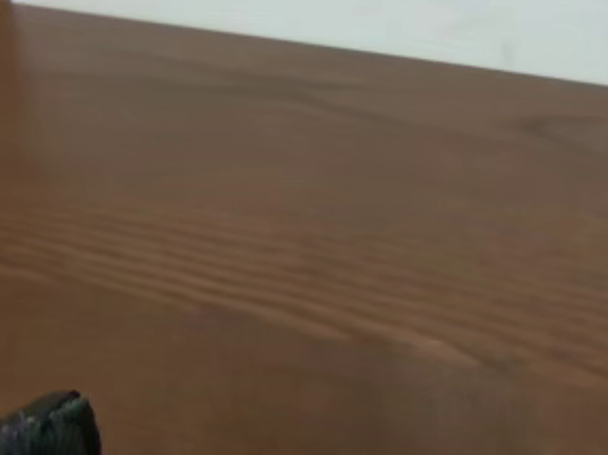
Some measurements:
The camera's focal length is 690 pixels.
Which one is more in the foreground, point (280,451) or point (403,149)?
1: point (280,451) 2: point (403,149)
1
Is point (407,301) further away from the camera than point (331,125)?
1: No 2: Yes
1
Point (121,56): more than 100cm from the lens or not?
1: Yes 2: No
2
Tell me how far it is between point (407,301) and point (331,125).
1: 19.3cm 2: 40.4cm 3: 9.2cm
1
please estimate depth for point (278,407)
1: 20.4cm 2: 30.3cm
2
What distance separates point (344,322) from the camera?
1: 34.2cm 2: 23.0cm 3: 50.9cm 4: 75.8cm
1
